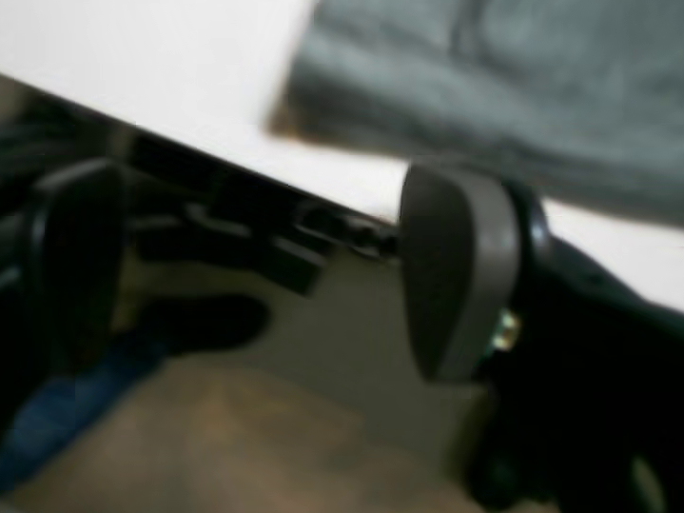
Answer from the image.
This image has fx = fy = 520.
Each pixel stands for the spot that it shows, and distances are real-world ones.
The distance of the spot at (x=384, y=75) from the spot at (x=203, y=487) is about 108 cm.
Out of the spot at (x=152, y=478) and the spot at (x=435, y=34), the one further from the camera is the spot at (x=152, y=478).
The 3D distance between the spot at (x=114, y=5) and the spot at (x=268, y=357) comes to 87 cm.
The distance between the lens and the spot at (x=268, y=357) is 96 cm.
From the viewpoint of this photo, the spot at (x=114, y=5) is 13 cm away.
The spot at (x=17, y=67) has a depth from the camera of 14 cm.
